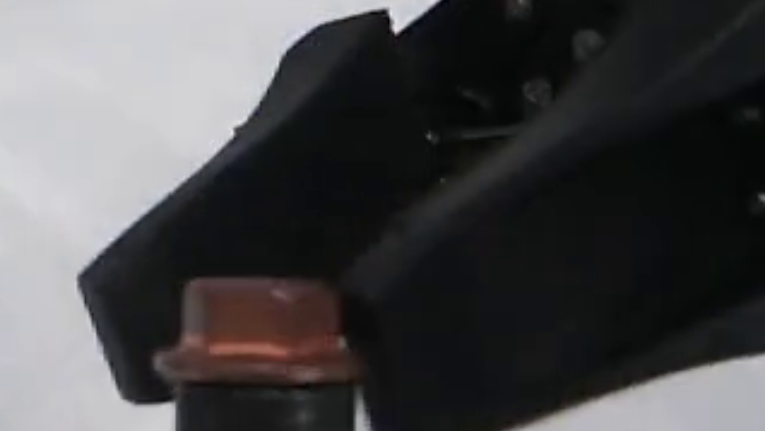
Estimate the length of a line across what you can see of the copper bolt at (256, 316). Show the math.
Actual size ~ 1.0 cm
Opposite edges: (255, 383), (258, 277)
Apparent size = sqrt((258 - 255)**2 + (383 - 277)**2) = 106 px
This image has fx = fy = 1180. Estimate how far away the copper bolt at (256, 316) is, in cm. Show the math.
Depth = focal length * actual size / apparent size = 1180 * 1.0 / 106 = 11.1 cm
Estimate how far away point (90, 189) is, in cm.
43.8
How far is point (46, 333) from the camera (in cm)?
37.1
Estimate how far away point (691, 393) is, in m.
0.527
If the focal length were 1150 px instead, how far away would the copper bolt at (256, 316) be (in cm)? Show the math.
Depth = focal length * actual size / apparent size = 1150 * 1.0 / 106 = 10.8 cm
